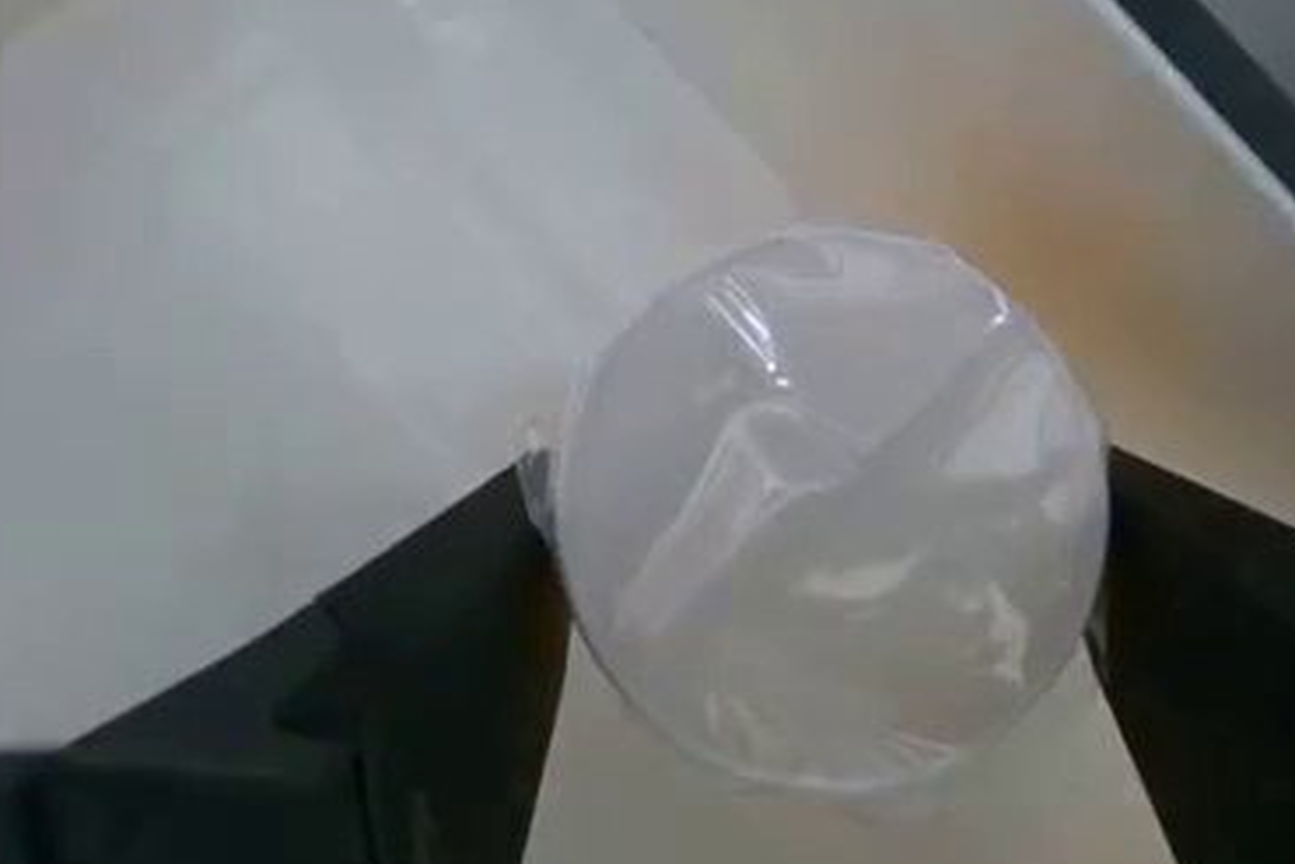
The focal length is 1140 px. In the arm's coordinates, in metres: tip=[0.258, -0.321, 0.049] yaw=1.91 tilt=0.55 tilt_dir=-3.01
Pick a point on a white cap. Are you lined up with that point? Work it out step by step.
White cap: pixel (834, 603)
Going straight down, the gripper lands at: (838, 511)
Error right in the picture ≈ -0.005 m
Error up in the picture ≈ -0.007 m
Picture right, in the arm's axes = (cos(yaw), sin(yaw)) = (cos(1.91), sin(1.91)) = (-0.333, 0.943)
Picture up, in the arm's axes = (-sin(yaw), cos(yaw)) = (-0.943, -0.333)
Move = error right * picture right + error up * picture up = -0.005 * (-0.333, 0.943) + (-0.007) * (-0.943, -0.333) = (0.008, -0.002) m
New position = tip + move = (0.258, -0.321) + (0.008, -0.002) = (0.266, -0.323) m
Distance to move = sqrt(0.008^2 + (-0.002)^2) = 0.008 m
Lined up (within 0.02 m)? 0.008 < 0.02, so yes
